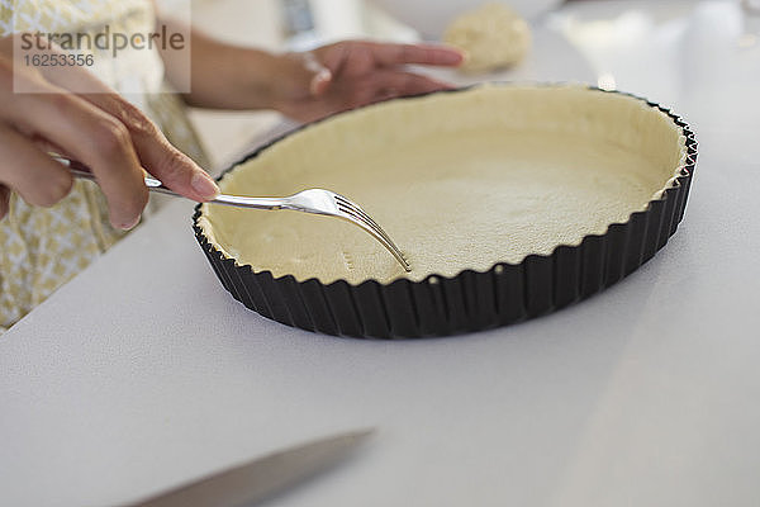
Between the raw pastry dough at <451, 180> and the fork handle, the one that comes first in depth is the fork handle.
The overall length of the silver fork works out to 186 mm.
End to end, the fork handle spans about 120 mm.
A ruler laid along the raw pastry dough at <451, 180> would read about 291 mm.
